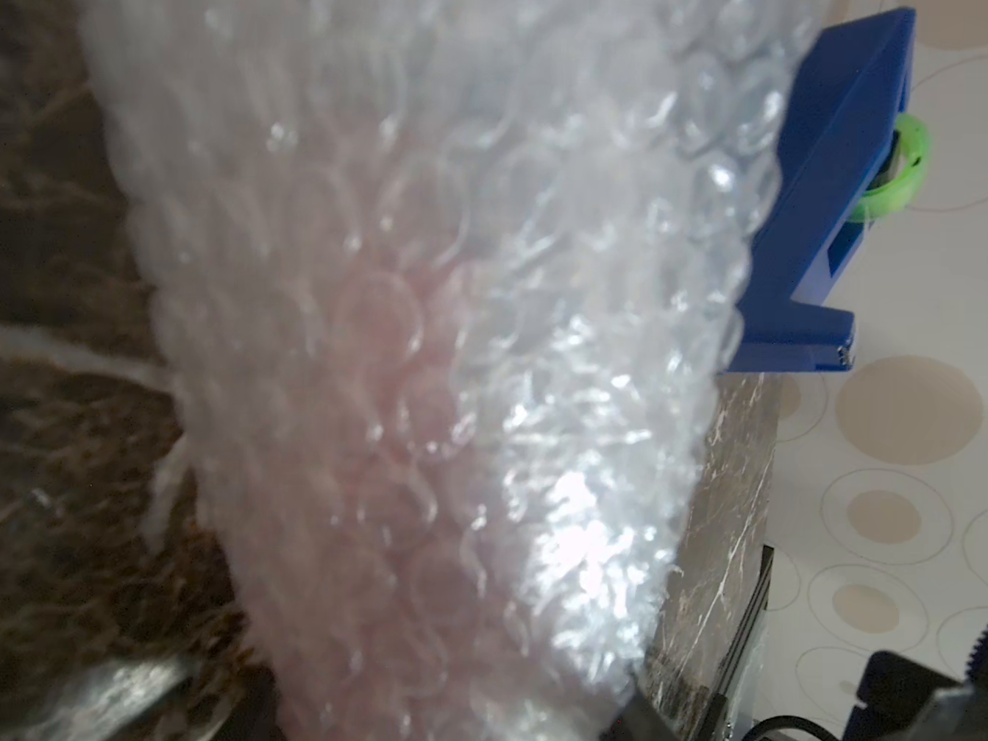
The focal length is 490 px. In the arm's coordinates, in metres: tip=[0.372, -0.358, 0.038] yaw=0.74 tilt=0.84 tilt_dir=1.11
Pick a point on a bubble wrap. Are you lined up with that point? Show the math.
Bubble wrap: pixel (448, 179)
Spot straight below the gripper: (440, 689)
Error right in the image ~ -0.022 m
Error up in the image ~ 0.080 m
Image right, in the arm's axes = (cos(yaw), sin(yaw)) = (cos(0.74), sin(0.74)) = (0.738, 0.674)
Image up, in the arm's axes = (-sin(yaw), cos(yaw)) = (-0.674, 0.738)
Move = error right * image right + error up * image up = -0.022 * (0.738, 0.674) + 0.080 * (-0.674, 0.738) = (-0.070, 0.044) m
Target = tip + move = (0.372, -0.358) + (-0.070, 0.044) = (0.302, -0.314) m
Length of the move = sqrt((-0.070)**2 + 0.044**2) = 0.083 m
Lined up (within 0.02 m)? 0.083 >= 0.02, so no
